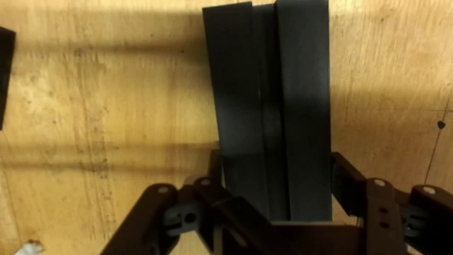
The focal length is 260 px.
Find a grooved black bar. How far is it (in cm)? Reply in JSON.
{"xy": [302, 14], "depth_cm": 12.8}
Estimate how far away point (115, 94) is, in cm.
16.8
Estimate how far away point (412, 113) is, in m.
0.182
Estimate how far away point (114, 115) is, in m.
0.172
